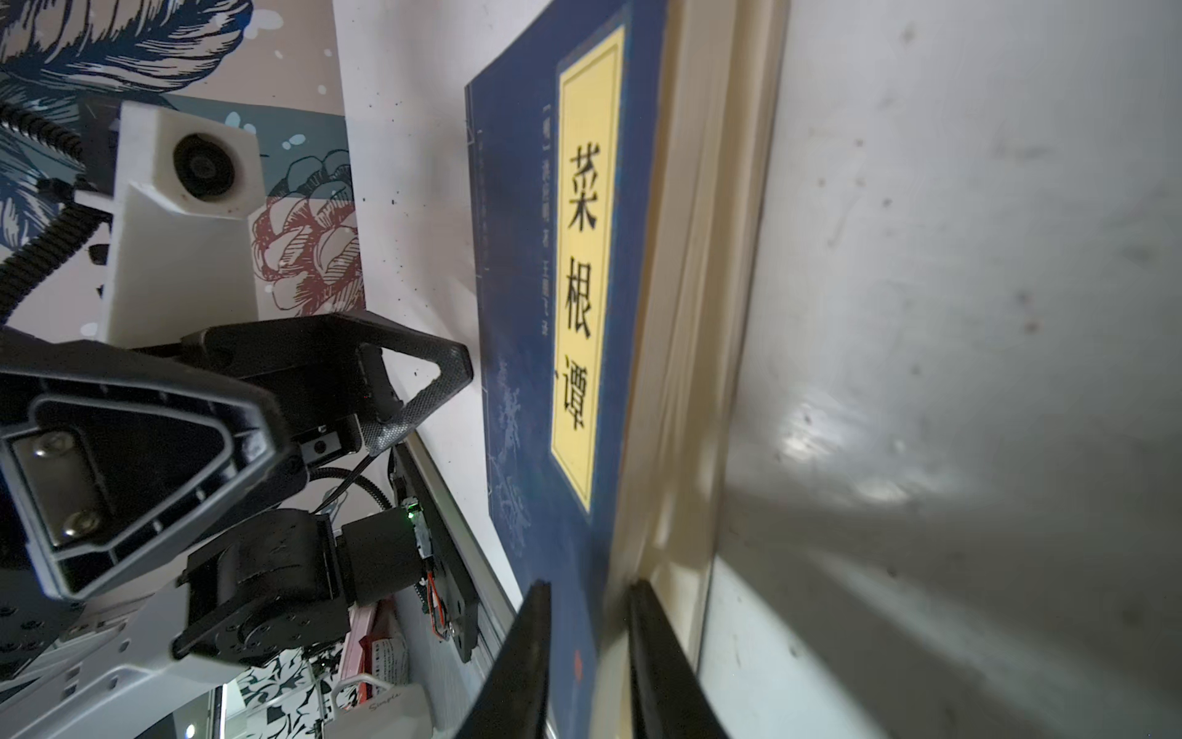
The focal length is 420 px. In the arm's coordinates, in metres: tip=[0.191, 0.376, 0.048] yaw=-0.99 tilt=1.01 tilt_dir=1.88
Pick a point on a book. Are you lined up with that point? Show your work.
Book: pixel (621, 106)
Where the gripper would land if lowered straight down: (592, 595)
Gap right in the image ≈ 0.001 m
Gap up in the image ≈ 0.096 m
Image right, in the arm's axes = (cos(yaw), sin(yaw)) = (cos(-0.99), sin(-0.99)) = (0.549, -0.836)
Image up, in the arm's axes = (-sin(yaw), cos(yaw)) = (0.836, 0.549)
Move = gap right * image right + gap up * image up = 0.001 * (0.549, -0.836) + 0.096 * (0.836, 0.549) = (0.081, 0.052) m
Goal = tip + move = (0.191, 0.376) + (0.081, 0.052) = (0.272, 0.428) m
Length of the move = sqrt(0.081^2 + 0.052^2) = 0.096 m
Lined up (within 0.02 m)? 0.096 >= 0.02, so no
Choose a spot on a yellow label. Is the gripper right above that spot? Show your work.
Yellow label: pixel (588, 80)
Where the gripper would land if lowered straight down: (592, 595)
Gap right in the image ≈ -0.012 m
Gap up in the image ≈ 0.104 m
Image right, in the arm's axes = (cos(yaw), sin(yaw)) = (cos(-0.99), sin(-0.99)) = (0.549, -0.836)
Image up, in the arm's axes = (-sin(yaw), cos(yaw)) = (0.836, 0.549)
Move = gap right * image right + gap up * image up = -0.012 * (0.549, -0.836) + 0.104 * (0.836, 0.549) = (0.080, 0.067) m
Goal = tip + move = (0.191, 0.376) + (0.080, 0.067) = (0.271, 0.443) m
Length of the move = sqrt(0.080^2 + 0.067^2) = 0.104 m
Lined up (within 0.02 m)? 0.104 >= 0.02, so no
